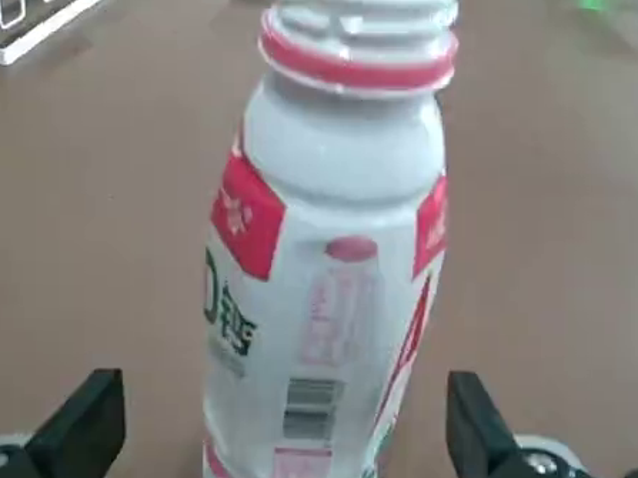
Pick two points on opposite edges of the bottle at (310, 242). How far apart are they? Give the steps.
True span ≈ 6.0 cm
Edges: (210, 230), (443, 259)
Span in pixels = √((443 − 210)² + (259 − 230)²) = 235 px
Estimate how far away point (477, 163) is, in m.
0.444
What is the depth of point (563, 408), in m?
0.267
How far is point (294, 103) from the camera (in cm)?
11.4
